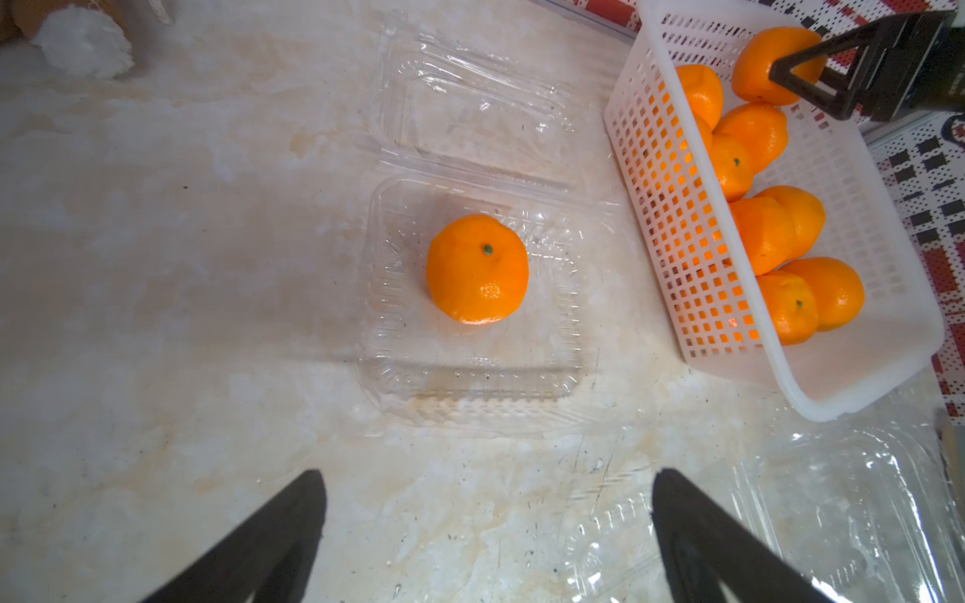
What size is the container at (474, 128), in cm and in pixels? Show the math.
True size ≈ 33.3 cm
Edge pixels: (490, 434), (519, 67)
Size in the image = √((519 − 490)² + (434 − 67)²) = 368 px
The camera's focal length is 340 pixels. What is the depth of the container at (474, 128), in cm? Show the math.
Distance = focal length × true size ÷ size in the image = 340 × 33.3 ÷ 368 = 30.8 cm
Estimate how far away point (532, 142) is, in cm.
33.2
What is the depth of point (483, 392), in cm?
25.6
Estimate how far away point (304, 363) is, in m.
0.22
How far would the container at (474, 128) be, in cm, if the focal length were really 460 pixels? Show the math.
Distance = focal length × true size ÷ size in the image = 460 × 33.3 ÷ 368 = 41.6 cm
